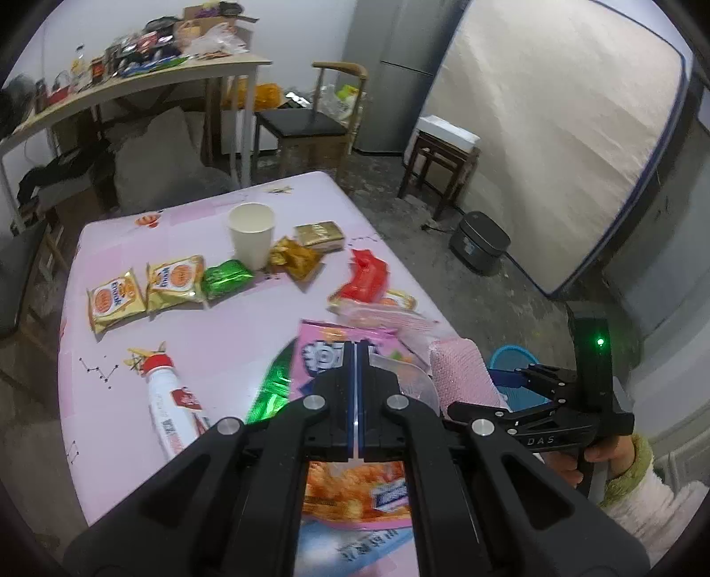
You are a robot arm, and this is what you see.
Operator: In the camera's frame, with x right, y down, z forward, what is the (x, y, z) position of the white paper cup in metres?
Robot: (-0.149, -0.087, 0.365)
